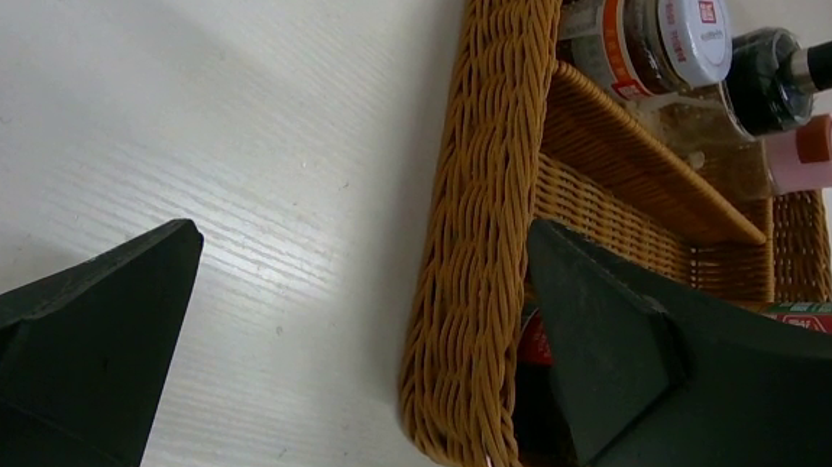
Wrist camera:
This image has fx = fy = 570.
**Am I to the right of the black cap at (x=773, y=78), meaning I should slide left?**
no

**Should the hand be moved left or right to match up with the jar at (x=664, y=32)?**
right

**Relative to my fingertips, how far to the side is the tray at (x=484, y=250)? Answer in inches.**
1.9 inches to the right

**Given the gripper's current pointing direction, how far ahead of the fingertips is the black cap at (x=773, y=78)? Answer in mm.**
140 millimetres

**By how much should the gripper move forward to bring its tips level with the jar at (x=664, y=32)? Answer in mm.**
135 millimetres

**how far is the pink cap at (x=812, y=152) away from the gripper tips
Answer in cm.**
32.7 centimetres

